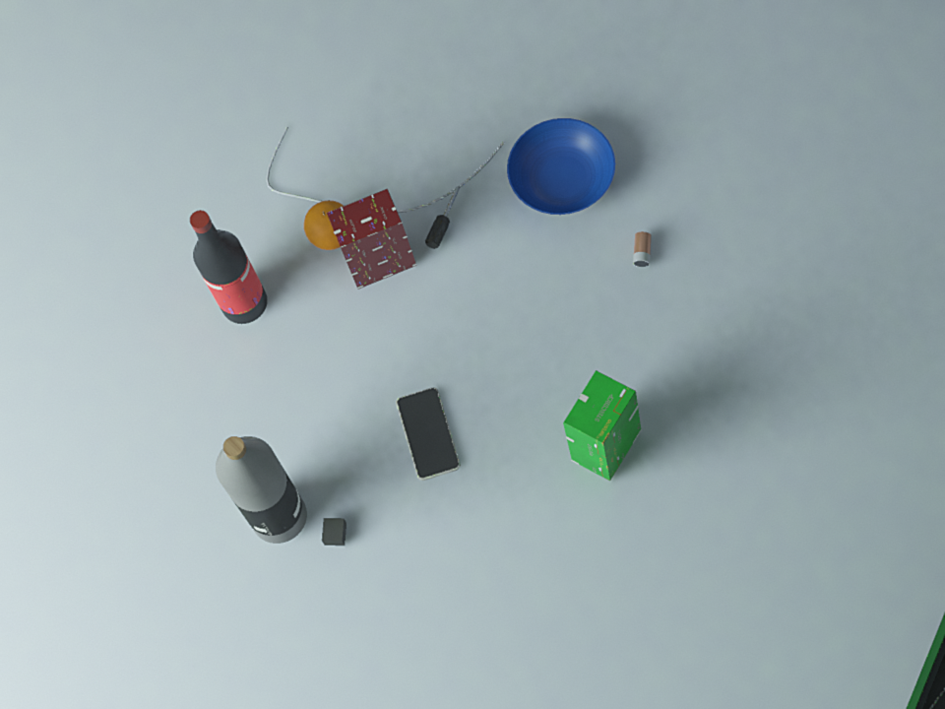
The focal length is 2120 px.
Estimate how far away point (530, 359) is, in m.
3.29
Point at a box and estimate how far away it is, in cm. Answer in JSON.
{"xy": [372, 238], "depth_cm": 324.6}
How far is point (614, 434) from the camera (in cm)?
308.7
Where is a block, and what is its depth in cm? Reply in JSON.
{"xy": [334, 532], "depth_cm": 319.8}
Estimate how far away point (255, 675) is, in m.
3.15
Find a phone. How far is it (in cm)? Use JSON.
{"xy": [427, 433], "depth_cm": 325.8}
